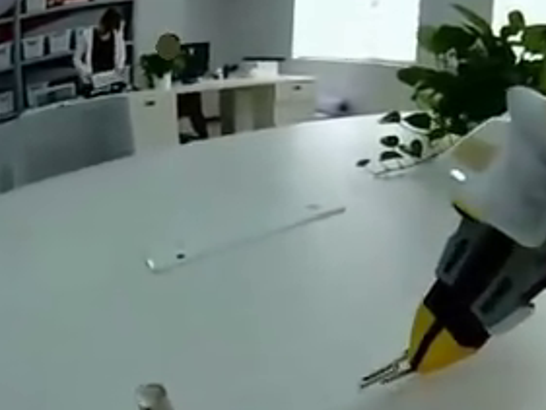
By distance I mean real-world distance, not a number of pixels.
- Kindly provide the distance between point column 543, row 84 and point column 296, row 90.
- 282.9 cm.
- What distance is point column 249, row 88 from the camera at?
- 354.9 cm.
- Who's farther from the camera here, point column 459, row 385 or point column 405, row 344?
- Point column 405, row 344.
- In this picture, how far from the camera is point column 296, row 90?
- 337.2 cm.
